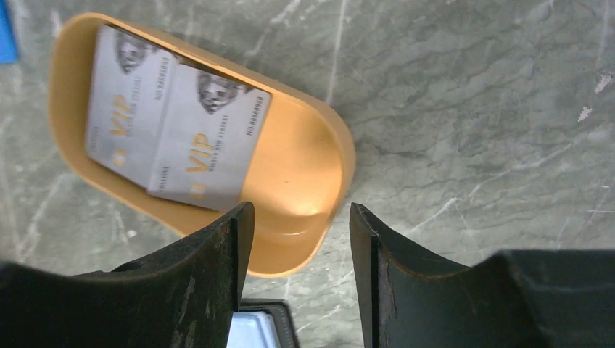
depth at pixel [516, 45] (millimetres): 152
estimated 3D distance, pixel [119, 210] to pixel [499, 228] (millimetres): 275
pixel [516, 45] to pixel [32, 62] straight line (millimetres): 336
which nearer pixel [32, 62] or pixel [499, 228]: pixel [499, 228]
